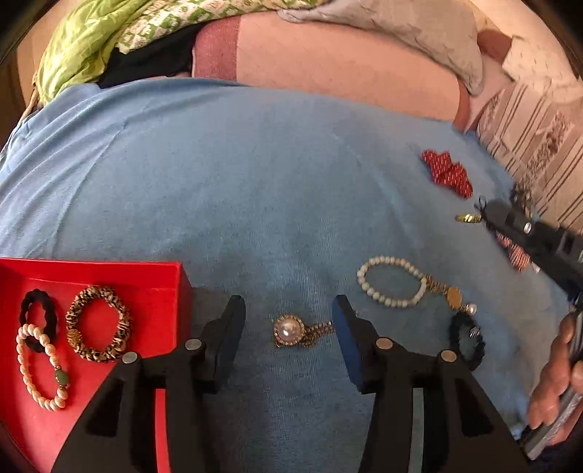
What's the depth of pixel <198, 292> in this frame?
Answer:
14.2 cm
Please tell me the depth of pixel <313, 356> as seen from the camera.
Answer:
13.1 cm
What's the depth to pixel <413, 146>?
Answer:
32.5 cm
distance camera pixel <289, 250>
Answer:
17.2 cm
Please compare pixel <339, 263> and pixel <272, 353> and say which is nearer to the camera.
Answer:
pixel <272, 353>
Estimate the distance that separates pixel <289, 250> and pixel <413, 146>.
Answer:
32.0 cm
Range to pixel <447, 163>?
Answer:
26.6 cm
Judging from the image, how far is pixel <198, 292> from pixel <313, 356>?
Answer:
8.8 cm
